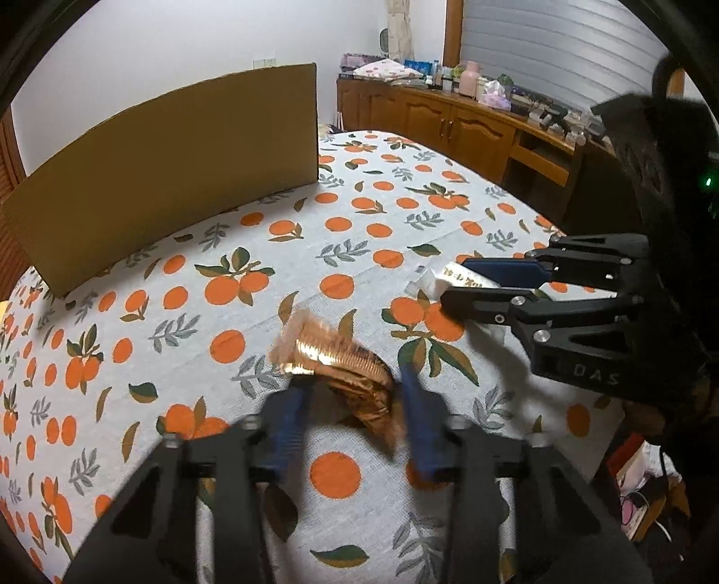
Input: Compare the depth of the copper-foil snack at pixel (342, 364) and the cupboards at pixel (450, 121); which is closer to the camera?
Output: the copper-foil snack
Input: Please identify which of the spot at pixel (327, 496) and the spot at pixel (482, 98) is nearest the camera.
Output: the spot at pixel (327, 496)
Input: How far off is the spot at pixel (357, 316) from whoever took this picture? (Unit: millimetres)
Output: 152 mm
